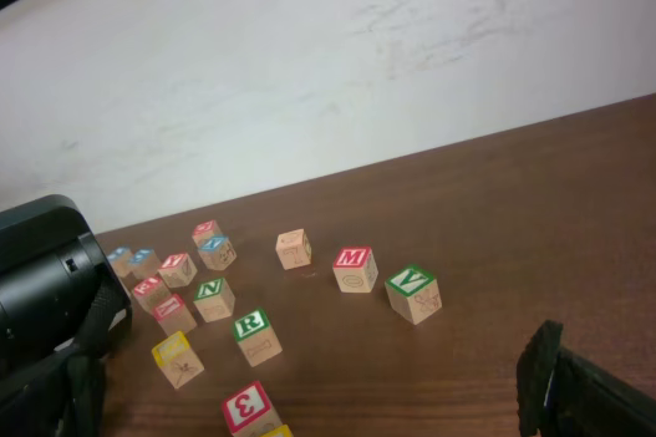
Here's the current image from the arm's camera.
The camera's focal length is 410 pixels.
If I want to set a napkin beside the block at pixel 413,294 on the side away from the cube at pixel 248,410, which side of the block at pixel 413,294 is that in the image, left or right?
right
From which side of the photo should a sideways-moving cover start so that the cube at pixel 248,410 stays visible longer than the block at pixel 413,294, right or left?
right
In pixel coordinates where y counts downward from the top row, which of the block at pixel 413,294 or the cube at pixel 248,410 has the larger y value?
the cube
